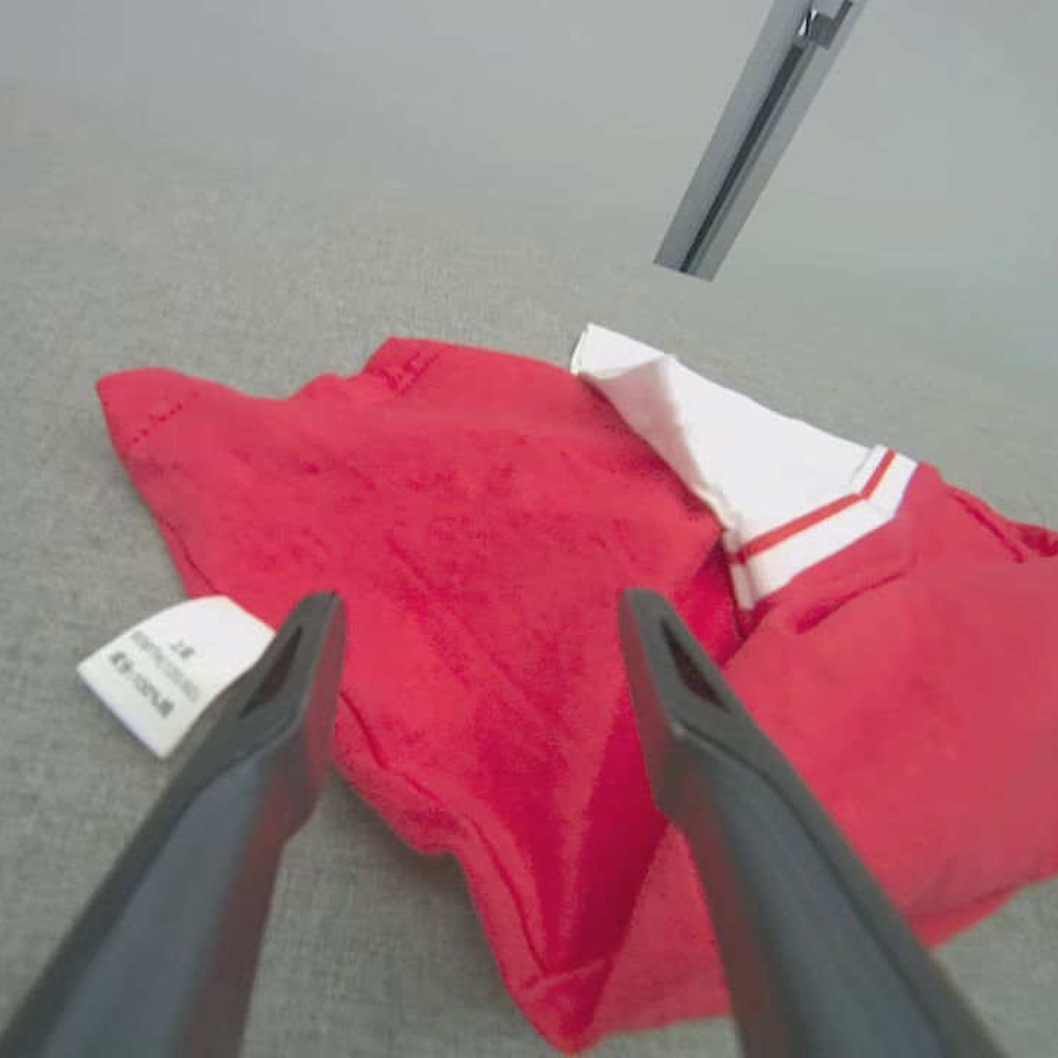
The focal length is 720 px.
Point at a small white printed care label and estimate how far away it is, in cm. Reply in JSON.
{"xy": [168, 670], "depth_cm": 12.8}
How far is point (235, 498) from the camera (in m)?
0.159
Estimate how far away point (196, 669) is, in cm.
12.9
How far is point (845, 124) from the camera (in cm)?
61.6
